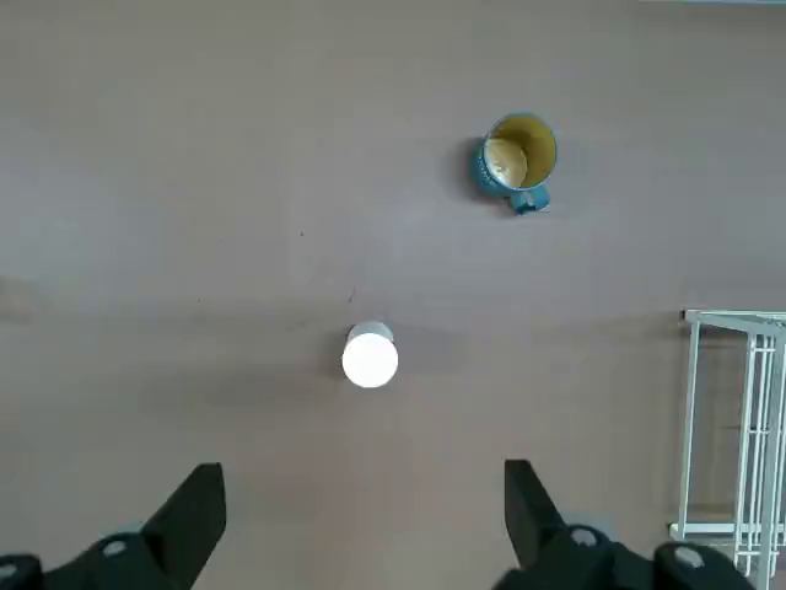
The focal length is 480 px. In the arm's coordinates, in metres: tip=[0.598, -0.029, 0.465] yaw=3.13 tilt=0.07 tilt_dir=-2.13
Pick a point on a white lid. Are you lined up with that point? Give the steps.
White lid: pixel (370, 359)
Going straight down, the gripper lands at: (376, 328)
Offset right in the picture ≈ -0.007 m
Offset up in the picture ≈ -0.028 m
Picture right, in the arm's axes = (cos(yaw), sin(yaw)) = (cos(3.13), sin(3.13)) = (-1.000, 0.012)
Picture up, in the arm's axes = (-sin(yaw), cos(yaw)) = (-0.012, -1.000)
Move = offset right × picture right + offset up × picture up = -0.007 × (-1.000, 0.012) + (-0.028) × (-0.012, -1.000) = (0.007, 0.028) m
New position = tip + move = (0.598, -0.029) + (0.007, 0.028) = (0.605, -0.001) m
Length of the move = √(0.007² + 0.028²) = 0.029 m
Lined up (within 0.02 m)? 0.029 ≥ 0.02, so no
